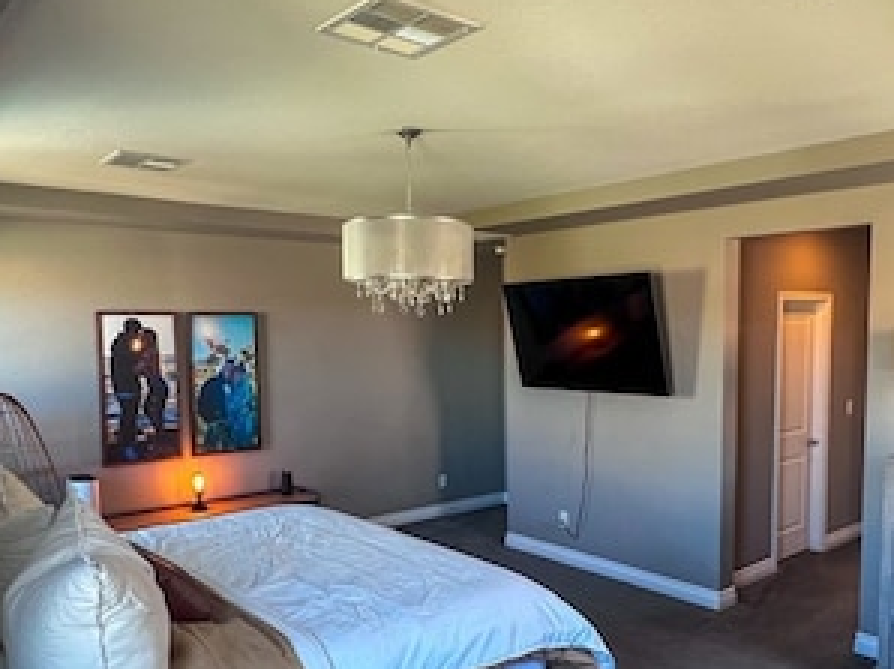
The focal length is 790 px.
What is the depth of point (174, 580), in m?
2.545
